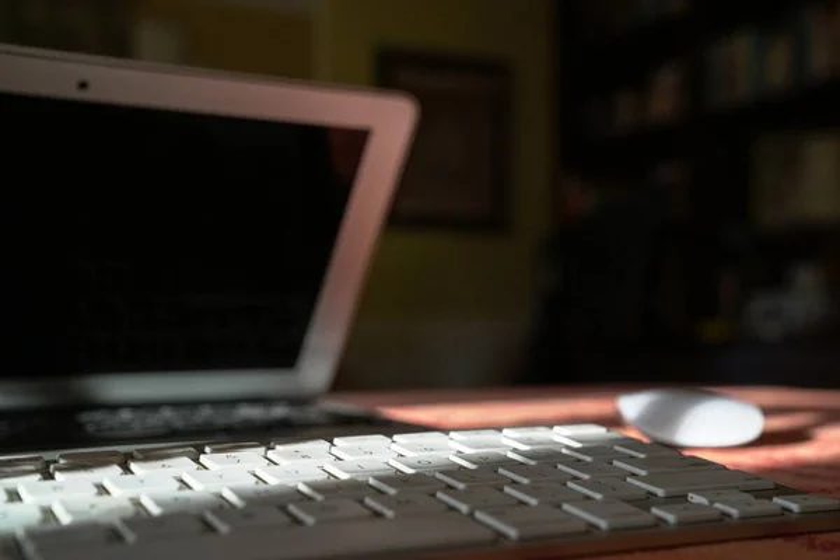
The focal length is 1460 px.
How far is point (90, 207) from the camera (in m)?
0.628
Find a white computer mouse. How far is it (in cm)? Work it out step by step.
Position in the image: (692, 417)
Edges: (619, 409), (763, 426)
Size in the image = √((763 - 619)² + (426 - 409)²) = 145 px
True size ≈ 5.9 cm
Depth = focal length · true size / size in the image = 1460 · 5.9 / 145 = 59.4 cm
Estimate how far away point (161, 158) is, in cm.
63.5
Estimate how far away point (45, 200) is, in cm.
62.0
